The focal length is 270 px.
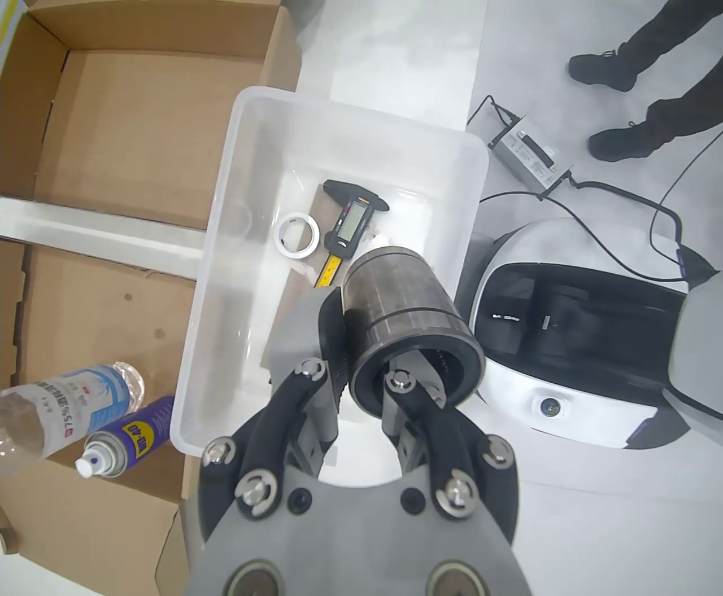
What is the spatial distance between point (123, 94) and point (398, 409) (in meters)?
0.457

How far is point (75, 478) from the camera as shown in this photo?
0.254 m

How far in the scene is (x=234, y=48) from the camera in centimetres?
27.6

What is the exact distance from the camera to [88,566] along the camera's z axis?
0.315 metres

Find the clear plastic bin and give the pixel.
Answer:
[225, 169]

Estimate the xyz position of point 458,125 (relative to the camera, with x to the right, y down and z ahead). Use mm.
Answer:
(112, -203, 289)

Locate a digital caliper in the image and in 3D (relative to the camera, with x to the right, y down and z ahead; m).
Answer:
(346, 226), at (-0.010, -0.086, 0.280)

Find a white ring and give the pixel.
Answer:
(296, 236)

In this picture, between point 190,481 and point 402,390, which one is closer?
point 402,390

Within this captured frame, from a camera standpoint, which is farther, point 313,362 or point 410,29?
point 410,29

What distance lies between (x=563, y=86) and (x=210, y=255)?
1.388 m

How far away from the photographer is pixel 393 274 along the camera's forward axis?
123 mm

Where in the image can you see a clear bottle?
(74,389)

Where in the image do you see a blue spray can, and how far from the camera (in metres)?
[126,434], 0.226 metres

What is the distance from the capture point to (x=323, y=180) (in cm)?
29.4

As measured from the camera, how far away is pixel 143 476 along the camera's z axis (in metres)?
0.265

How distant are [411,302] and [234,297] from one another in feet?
0.677

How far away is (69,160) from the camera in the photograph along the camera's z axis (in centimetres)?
29.7

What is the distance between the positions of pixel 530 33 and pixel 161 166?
4.569 ft

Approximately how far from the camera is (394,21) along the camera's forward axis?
283 millimetres

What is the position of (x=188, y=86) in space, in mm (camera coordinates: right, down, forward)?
(-192, -256, 290)

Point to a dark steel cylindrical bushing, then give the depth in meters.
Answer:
[403,315], 0.104 meters

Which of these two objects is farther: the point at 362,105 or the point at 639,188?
the point at 639,188
